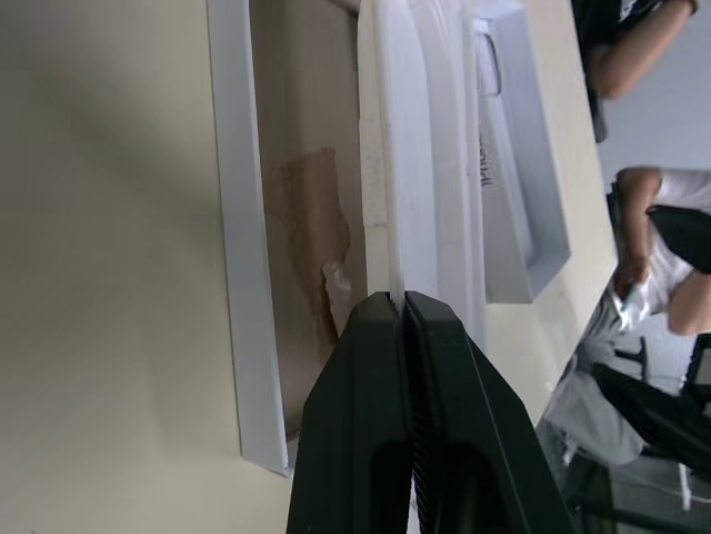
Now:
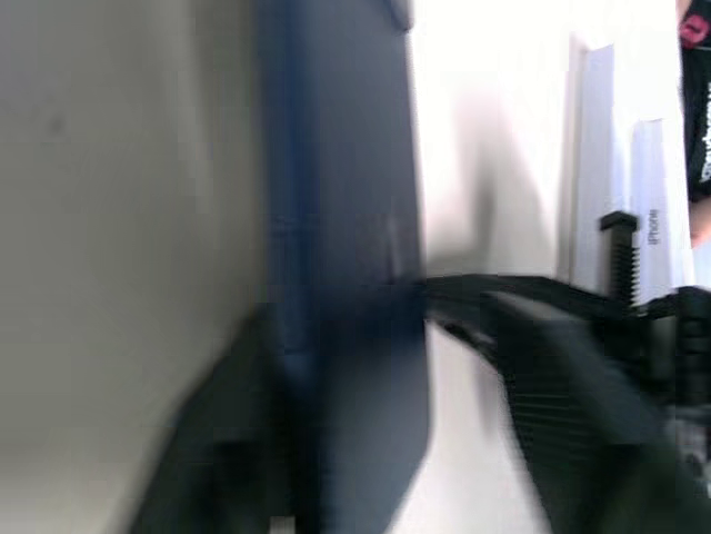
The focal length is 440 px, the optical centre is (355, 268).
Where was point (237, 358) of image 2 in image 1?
on the gripper
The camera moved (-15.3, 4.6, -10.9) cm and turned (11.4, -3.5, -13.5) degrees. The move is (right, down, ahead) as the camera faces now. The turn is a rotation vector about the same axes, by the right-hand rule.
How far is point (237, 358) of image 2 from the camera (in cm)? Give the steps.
Match in image 1: it moves with the camera, so can't triangulate
Estimated depth: about 7.7 cm
